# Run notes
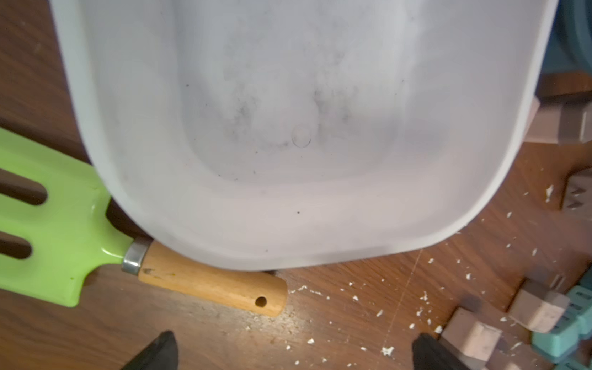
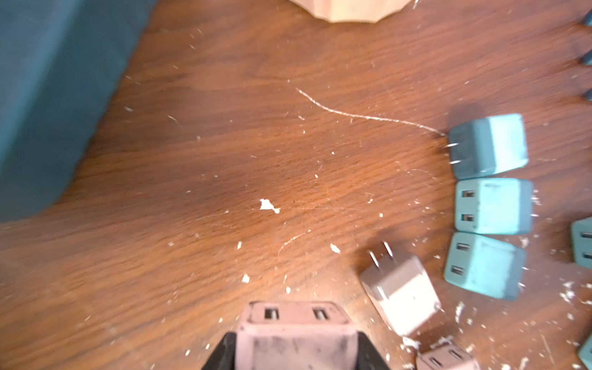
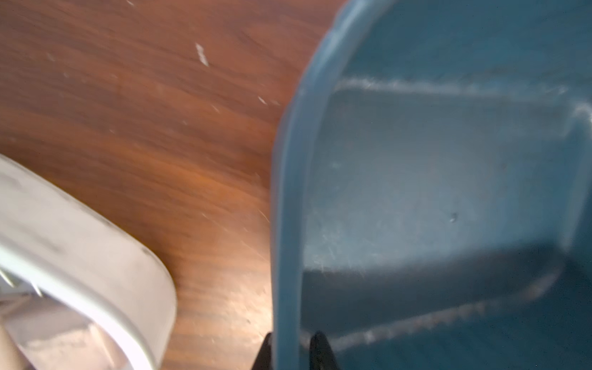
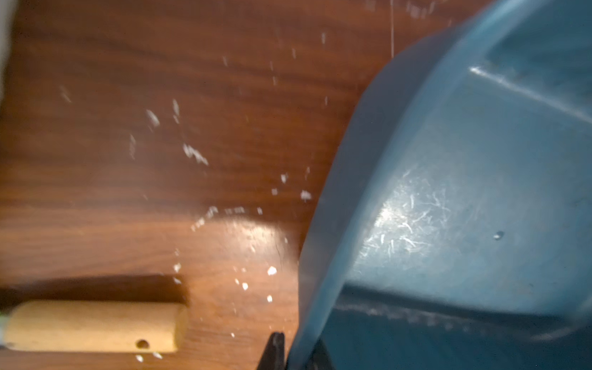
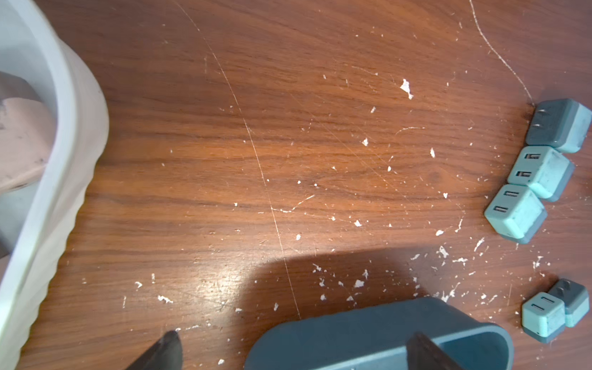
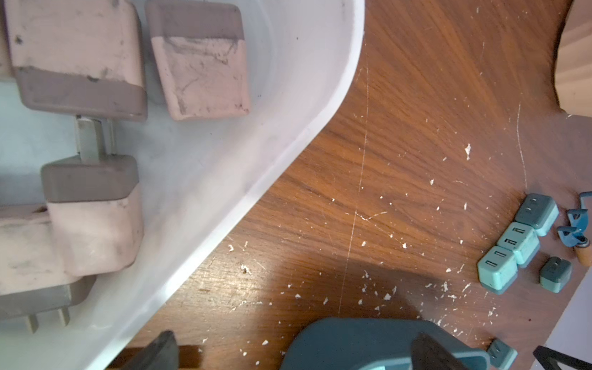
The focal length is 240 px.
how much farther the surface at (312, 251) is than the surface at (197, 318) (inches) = 1.2
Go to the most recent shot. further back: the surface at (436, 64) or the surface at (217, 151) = surface at (436, 64)
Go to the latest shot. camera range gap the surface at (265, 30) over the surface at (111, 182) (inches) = 1.8
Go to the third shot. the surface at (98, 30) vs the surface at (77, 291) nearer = surface at (77, 291)
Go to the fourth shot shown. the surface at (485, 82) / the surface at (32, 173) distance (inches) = 7.9
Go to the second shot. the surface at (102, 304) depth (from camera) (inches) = 6.1
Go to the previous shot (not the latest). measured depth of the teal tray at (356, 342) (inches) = 6.9
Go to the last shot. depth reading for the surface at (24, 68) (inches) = 3.4
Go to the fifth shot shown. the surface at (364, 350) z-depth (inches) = 6.6
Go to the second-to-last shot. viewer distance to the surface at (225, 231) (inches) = 7.1
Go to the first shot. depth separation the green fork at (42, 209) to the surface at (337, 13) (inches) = 1.2
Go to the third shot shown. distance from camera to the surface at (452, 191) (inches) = 5.5
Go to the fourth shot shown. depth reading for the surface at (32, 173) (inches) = 3.9
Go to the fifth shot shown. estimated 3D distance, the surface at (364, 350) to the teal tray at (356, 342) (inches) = 0.3
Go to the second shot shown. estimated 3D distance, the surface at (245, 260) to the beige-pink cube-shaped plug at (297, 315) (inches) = 4.2
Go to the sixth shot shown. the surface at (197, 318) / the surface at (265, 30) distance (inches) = 7.3
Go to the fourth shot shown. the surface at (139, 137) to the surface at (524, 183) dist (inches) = 7.7
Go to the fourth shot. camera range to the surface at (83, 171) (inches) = 4.1
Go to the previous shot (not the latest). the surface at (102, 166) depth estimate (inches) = 5.8
